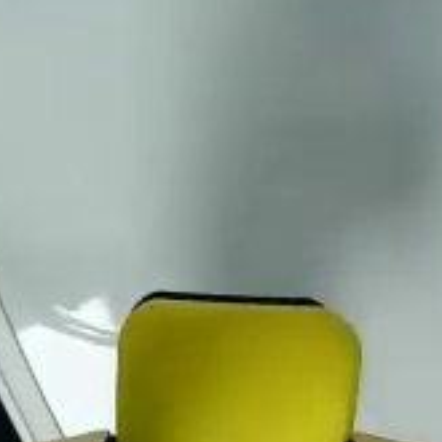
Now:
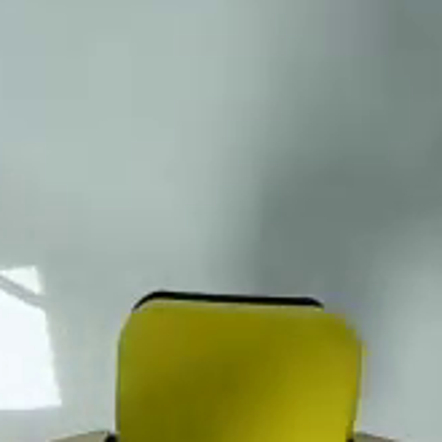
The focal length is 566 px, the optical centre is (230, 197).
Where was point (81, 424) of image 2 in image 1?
[387, 282]
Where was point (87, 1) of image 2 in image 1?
out of view
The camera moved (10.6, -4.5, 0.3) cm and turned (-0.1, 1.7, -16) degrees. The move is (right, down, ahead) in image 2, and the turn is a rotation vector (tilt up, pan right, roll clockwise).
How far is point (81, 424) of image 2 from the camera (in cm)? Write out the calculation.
Same point in image 1: (387, 282)
Lens distortion: too large to triangulate
Depth ≈ 21.5 cm
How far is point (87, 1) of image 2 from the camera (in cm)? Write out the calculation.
Same point in image 1: out of view, so can't triangulate
Depth ≈ 21.0 cm
